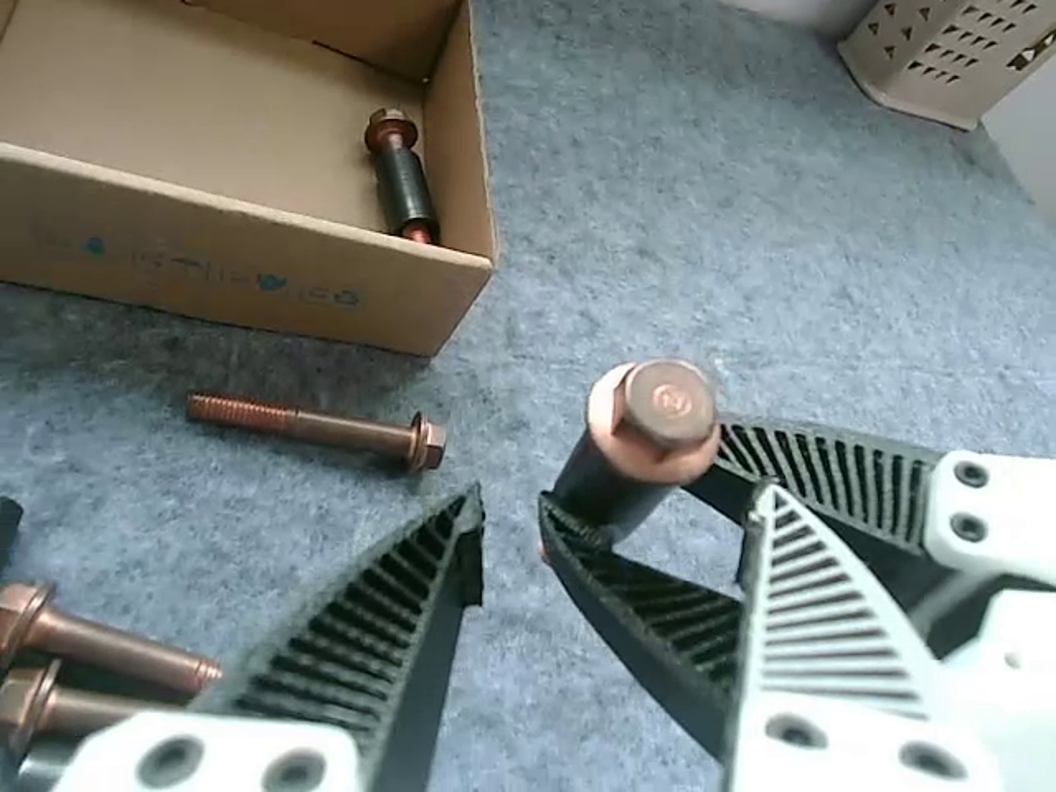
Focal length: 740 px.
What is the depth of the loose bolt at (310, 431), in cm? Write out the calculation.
Physical span ≈ 7.0 cm
Edges: (201, 421), (444, 444)
Span in pixels = sqrt((444 - 201)^2 + (444 - 421)^2) = 244 px
Distance from the camera = focal length * physical span / span in pixels = 740 * 7.0 / 244 = 21.2 cm
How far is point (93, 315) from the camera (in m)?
0.216
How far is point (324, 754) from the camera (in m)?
0.072
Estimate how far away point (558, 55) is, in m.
0.397
